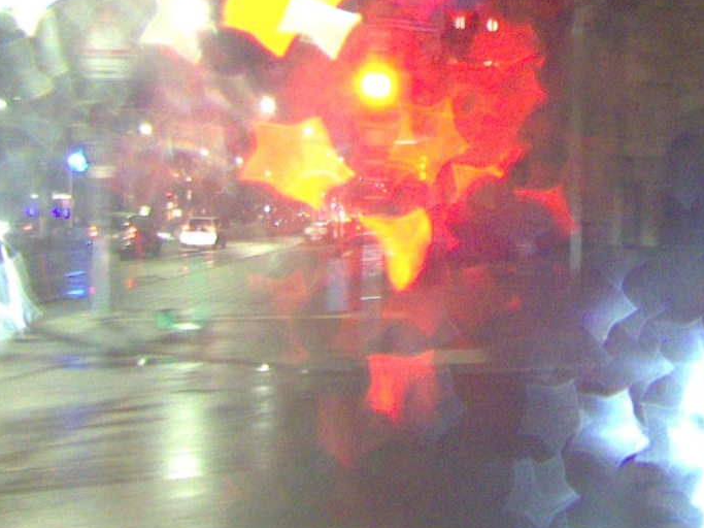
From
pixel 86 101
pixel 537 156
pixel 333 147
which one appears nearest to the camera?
pixel 86 101

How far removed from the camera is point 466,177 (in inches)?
1473

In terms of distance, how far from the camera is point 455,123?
36970 millimetres

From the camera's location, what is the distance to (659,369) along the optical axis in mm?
10044

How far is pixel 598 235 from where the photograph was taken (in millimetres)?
26545

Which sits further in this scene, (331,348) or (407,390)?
(331,348)

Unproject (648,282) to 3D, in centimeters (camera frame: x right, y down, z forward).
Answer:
(539, 32, 1792)

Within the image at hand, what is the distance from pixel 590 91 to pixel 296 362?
17205 mm

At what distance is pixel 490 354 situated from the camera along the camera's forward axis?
37.1 ft

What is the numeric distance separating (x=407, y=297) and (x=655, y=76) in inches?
327

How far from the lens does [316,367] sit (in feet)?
35.5

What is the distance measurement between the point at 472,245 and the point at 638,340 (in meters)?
13.4

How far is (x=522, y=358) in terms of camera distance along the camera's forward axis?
432 inches

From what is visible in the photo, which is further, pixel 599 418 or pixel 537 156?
pixel 537 156

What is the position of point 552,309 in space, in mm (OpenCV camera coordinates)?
(2944, 645, 14610)

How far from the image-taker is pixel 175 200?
228ft

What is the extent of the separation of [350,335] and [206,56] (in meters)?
5.64

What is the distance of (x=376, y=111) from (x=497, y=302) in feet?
16.6

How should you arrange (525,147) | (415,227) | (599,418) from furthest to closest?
(525,147) > (599,418) > (415,227)

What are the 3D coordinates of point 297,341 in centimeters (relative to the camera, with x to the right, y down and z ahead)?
(-63, 90, 1256)

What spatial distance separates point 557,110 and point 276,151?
3329 centimetres

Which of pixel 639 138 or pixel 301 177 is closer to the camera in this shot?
pixel 639 138

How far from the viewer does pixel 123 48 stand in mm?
15833
